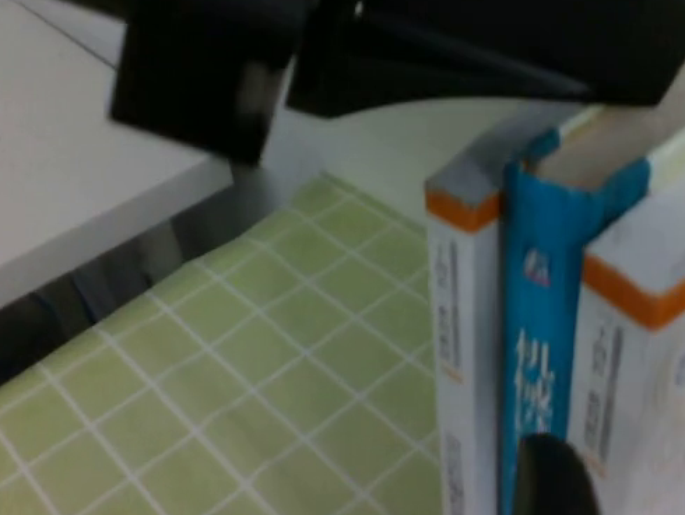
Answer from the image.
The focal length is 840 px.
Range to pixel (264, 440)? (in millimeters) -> 447
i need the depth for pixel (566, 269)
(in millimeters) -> 157
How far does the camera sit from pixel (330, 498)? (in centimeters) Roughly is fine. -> 42
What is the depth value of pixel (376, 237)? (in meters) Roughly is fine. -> 0.55
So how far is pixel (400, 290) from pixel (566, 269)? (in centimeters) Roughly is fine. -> 35
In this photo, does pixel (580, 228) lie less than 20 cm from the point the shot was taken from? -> yep
